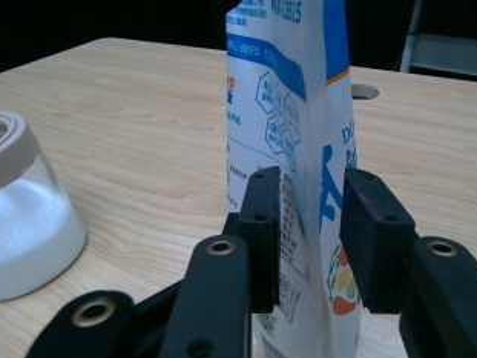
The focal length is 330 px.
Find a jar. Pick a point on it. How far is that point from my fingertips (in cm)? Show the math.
Where the fingertips would meet: at (311, 203), depth ≈ 11.2 cm
Jar: at (22, 225), depth ≈ 18.9 cm
Ahead = object depth - fingertip depth = 18.9 - 11.2 = 7.7 cm
Right of the fingertips ≈ -15.9 cm
Down from the fingertips ≈ 1.7 cm
Straight-line distance = sqrt(ahead^2 + right^2 + down^2) = sqrt(7.7^2 + (-15.9)^2 + 1.7^2) = 17.7 cm
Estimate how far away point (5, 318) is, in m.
0.196
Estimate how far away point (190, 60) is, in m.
0.536
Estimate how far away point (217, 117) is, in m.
0.384
